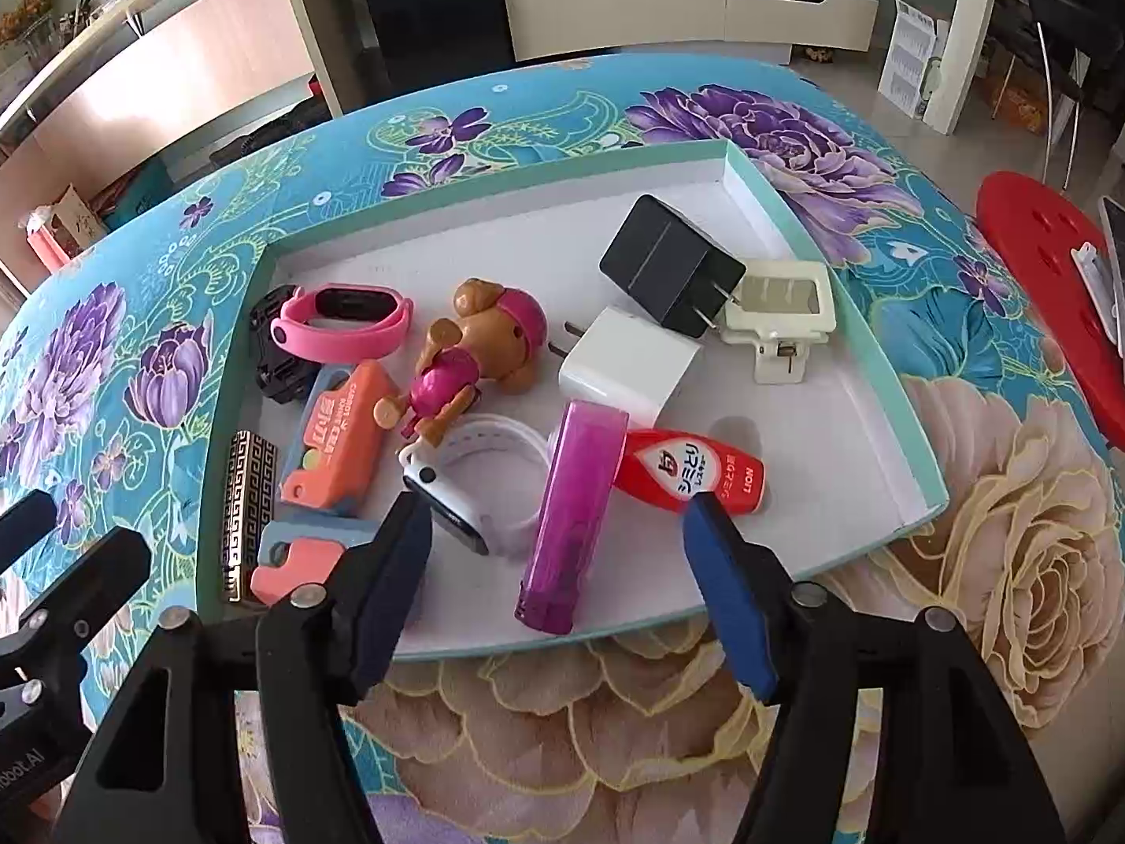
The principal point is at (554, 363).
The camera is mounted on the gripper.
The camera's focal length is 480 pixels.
In centimetres, what is the displacement from the camera's optical center to the pink lighter? Use the axes x right, y down, z forward.

(1.2, 1.6, 14.2)

